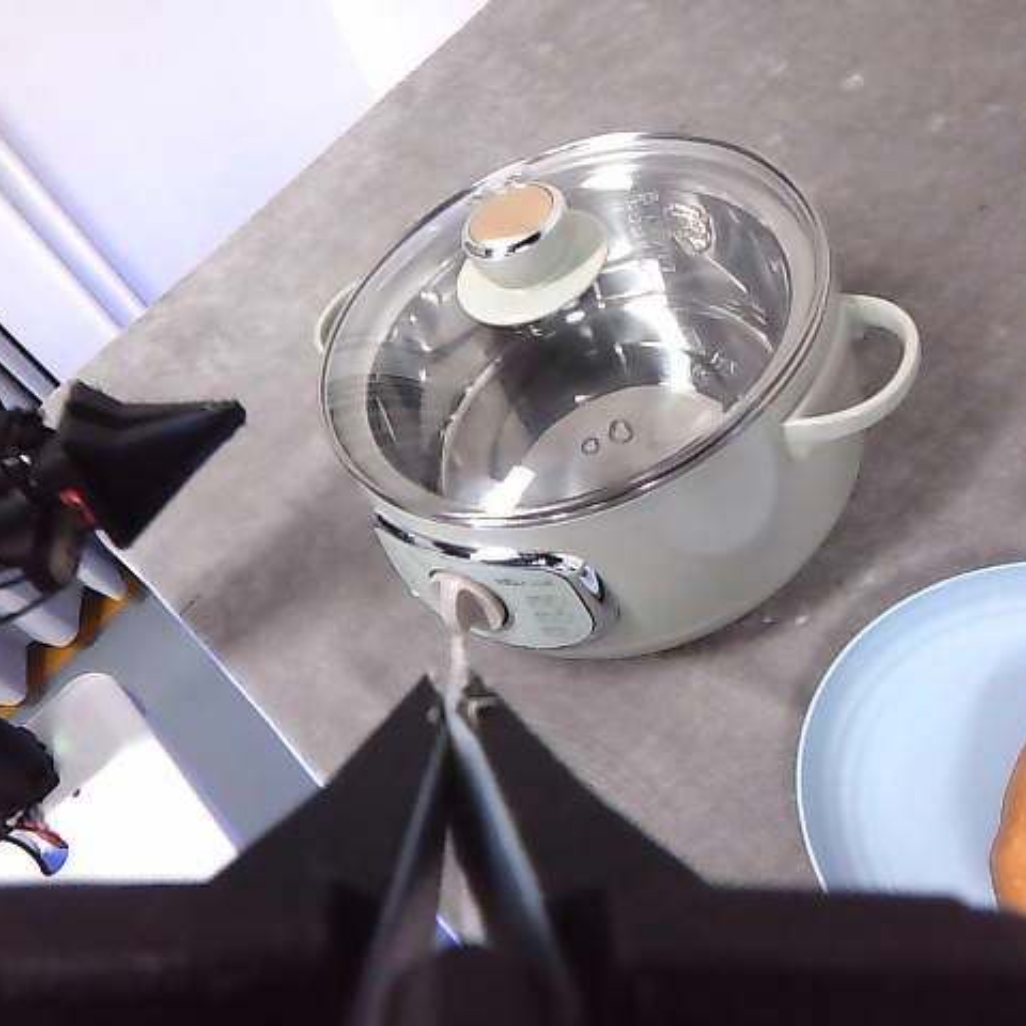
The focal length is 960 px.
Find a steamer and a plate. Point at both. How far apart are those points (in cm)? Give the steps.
Steamer: at (693, 503), depth ≈ 37.9 cm
Plate: at (907, 727), depth ≈ 40.5 cm
Difference in the image plane ≈ 13.4 cm
Depth difference = 40.5 − 37.9 = 2.6 cm
Total distance = √(difference in the image plane² + depth difference²) = √(13.4² + 2.6²) = 13.6 cm
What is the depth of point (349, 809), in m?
0.09
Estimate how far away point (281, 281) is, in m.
0.81
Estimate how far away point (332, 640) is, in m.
0.56
